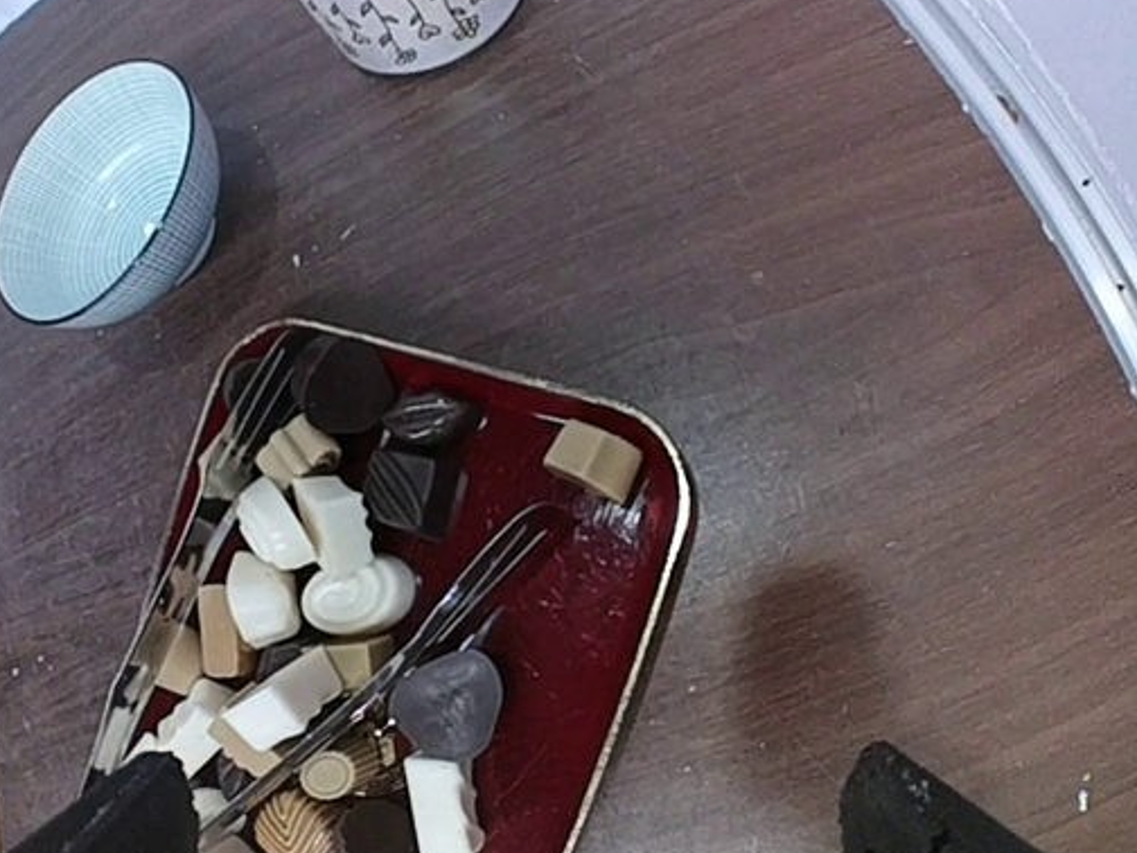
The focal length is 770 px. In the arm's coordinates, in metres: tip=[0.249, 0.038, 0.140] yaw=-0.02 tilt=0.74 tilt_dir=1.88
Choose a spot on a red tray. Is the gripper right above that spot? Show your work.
Red tray: at (574, 637)
Spot straight below the gripper: (635, 698)
Gap right in the picture ≈ -0.020 m
Gap up in the picture ≈ 0.017 m
Picture right, in the arm's axes = (cos(yaw), sin(yaw)) = (cos(-0.02), sin(-0.02)) = (1.000, -0.020)
Picture up, in the arm's axes = (-sin(yaw), cos(yaw)) = (0.020, 1.000)
Move = gap right · picture right + gap up · picture up = -0.020 · (1.000, -0.020) + 0.017 · (0.020, 1.000) = (-0.020, 0.017) m
Goal = tip + move = (0.249, 0.038) + (-0.020, 0.017) = (0.229, 0.055) m
Length of the move = √((-0.020)² + 0.017²) = 0.026 m
Lined up (within 0.02 m)? 0.026 ≥ 0.02, so no
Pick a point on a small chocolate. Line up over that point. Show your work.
Small chocolate: at (344, 389)
Spot straight below the gripper: (635, 698)
Gap right in the picture ≈ -0.087 m
Gap up in the picture ≈ 0.095 m
Picture right, in the arm's axes = (cos(yaw), sin(yaw)) = (cos(-0.02), sin(-0.02)) = (1.000, -0.020)
Picture up, in the arm's axes = (-sin(yaw), cos(yaw)) = (0.020, 1.000)
Move = gap right · picture right + gap up · picture up = -0.087 · (1.000, -0.020) + 0.095 · (0.020, 1.000) = (-0.085, 0.097) m
Goal = tip + move = (0.249, 0.038) + (-0.085, 0.097) = (0.164, 0.135) m
Length of the move = √((-0.085)² + 0.097²) = 0.129 m
Lined up before moving (within 0.02 m)? 0.129 ≥ 0.02, so no
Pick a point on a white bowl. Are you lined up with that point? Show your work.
White bowl: at (109, 201)
Spot straight below the gripper: (635, 698)
Gap right in the picture ≈ -0.213 m
Gap up in the picture ≈ 0.194 m
Picture right, in the arm's axes = (cos(yaw), sin(yaw)) = (cos(-0.02), sin(-0.02)) = (1.000, -0.020)
Picture up, in the arm's axes = (-sin(yaw), cos(yaw)) = (0.020, 1.000)
Move = gap right · picture right + gap up · picture up = -0.213 · (1.000, -0.020) + 0.194 · (0.020, 1.000) = (-0.209, 0.198) m
Goal = tip + move = (0.249, 0.038) + (-0.209, 0.198) = (0.040, 0.236) m
Length of the move = √((-0.209)² + 0.198²) = 0.288 m
Lined up (within 0.02 m)? 0.288 ≥ 0.02, so no
